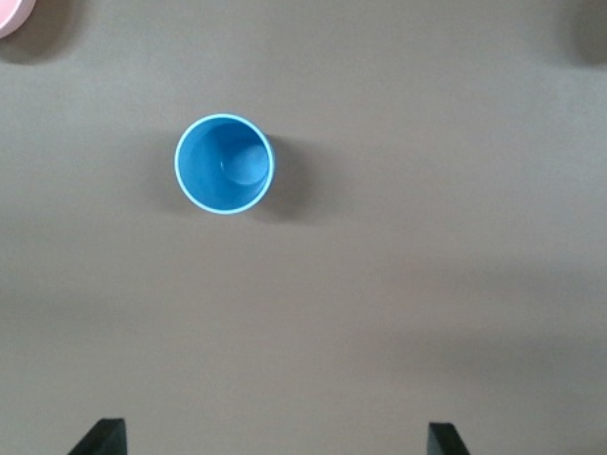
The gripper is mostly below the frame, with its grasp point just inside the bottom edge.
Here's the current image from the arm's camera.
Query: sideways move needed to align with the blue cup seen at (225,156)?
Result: 7.4 centimetres to the left.
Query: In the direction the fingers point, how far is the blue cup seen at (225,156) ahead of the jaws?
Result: Approximately 35.5 centimetres.
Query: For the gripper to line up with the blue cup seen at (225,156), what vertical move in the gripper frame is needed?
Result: Target offset 10.9 centimetres up.
